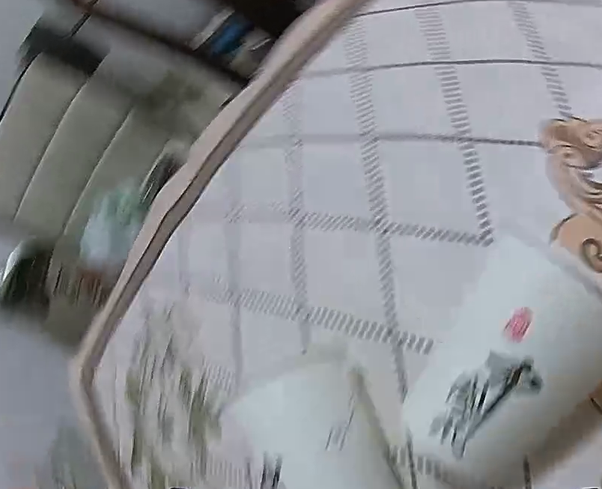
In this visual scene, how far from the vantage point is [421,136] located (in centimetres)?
27.0

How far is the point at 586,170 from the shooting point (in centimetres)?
20.2

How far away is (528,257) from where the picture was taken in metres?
0.146

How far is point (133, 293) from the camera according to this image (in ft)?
1.385

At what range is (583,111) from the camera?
0.694ft

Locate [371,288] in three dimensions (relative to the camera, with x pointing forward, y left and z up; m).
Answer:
(0.260, -0.040, -0.025)

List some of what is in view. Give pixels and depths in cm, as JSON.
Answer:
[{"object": "desk", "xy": [454, 76], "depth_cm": 26.9}]

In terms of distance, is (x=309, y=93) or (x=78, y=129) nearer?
(x=309, y=93)

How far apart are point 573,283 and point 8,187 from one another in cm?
118.1

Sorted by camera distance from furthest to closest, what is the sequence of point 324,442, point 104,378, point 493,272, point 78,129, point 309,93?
point 78,129 → point 104,378 → point 309,93 → point 324,442 → point 493,272

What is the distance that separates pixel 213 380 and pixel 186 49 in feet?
2.526

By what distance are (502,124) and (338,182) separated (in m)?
0.110

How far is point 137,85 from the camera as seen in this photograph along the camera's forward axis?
1901 mm

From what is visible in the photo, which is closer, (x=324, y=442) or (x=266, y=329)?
(x=324, y=442)

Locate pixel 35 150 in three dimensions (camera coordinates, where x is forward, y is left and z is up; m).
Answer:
(0.963, 0.636, 0.260)

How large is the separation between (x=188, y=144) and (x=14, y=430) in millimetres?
680

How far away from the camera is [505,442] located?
0.151 m

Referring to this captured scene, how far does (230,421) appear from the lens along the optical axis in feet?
0.988
